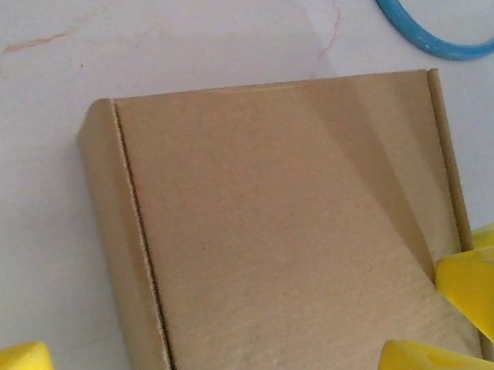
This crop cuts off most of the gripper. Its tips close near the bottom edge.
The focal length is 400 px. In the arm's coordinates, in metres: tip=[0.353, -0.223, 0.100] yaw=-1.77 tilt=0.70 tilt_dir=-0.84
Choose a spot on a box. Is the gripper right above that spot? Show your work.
Box: at (277, 218)
Going straight down, the gripper lands at: (166, 336)
Error right in the image ~ 0.040 m
Error up in the image ~ 0.037 m
Image right, in the arm's axes = (cos(yaw), sin(yaw)) = (cos(-1.77), sin(-1.77)) = (-0.198, -0.980)
Image up, in the arm's axes = (-sin(yaw), cos(yaw)) = (0.980, -0.198)
Move = error right * image right + error up * image up = 0.040 * (-0.198, -0.980) + 0.037 * (0.980, -0.198) = (0.028, -0.047) m
New position = tip + move = (0.353, -0.223) + (0.028, -0.047) = (0.381, -0.270) m
Distance to move = sqrt(0.028**2 + (-0.047)**2) = 0.055 m
Lined up (within 0.02 m)? 0.055 >= 0.02, so no
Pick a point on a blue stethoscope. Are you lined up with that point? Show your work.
Blue stethoscope: at (446, 49)
Going straight down, the gripper lands at: (166, 336)
Error right in the image ~ 0.201 m
Error up in the image ~ 0.152 m
Image right, in the arm's axes = (cos(yaw), sin(yaw)) = (cos(-1.77), sin(-1.77)) = (-0.198, -0.980)
Image up, in the arm's axes = (-sin(yaw), cos(yaw)) = (0.980, -0.198)
Move = error right * image right + error up * image up = 0.201 * (-0.198, -0.980) + 0.152 * (0.980, -0.198) = (0.109, -0.227) m
New position = tip + move = (0.353, -0.223) + (0.109, -0.227) = (0.462, -0.450) m
Distance to move = sqrt(0.109**2 + (-0.227)**2) = 0.252 m
Lined up (within 0.02 m)? 0.252 >= 0.02, so no
